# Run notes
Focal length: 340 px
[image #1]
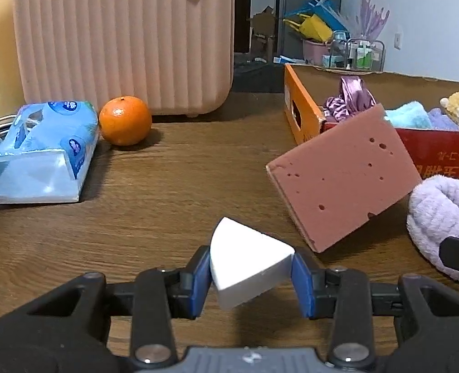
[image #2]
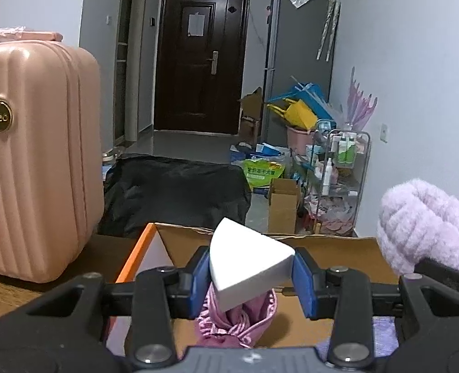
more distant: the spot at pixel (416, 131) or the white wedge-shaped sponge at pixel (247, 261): the spot at pixel (416, 131)
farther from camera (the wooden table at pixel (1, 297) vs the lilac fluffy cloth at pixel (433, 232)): the wooden table
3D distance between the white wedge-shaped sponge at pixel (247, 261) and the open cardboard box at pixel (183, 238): 7.6 in
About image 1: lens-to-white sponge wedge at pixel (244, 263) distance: 5.6 in
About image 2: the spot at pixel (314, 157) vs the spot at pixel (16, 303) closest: the spot at pixel (16, 303)
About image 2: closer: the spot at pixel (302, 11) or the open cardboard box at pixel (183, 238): the open cardboard box at pixel (183, 238)
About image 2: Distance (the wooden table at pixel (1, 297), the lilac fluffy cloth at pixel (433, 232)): 14.8 in
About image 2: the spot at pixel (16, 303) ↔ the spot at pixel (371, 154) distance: 72.1 in
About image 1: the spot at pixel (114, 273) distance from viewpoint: 8.8 in
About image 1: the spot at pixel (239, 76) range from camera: 47.5 in
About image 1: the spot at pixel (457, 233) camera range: 7.4 in
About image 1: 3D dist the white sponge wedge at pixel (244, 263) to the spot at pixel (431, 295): 3.1 in
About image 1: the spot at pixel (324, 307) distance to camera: 3.9 in
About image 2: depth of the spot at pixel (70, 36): 86.4 in
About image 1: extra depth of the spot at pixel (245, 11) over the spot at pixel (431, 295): 164.9 in
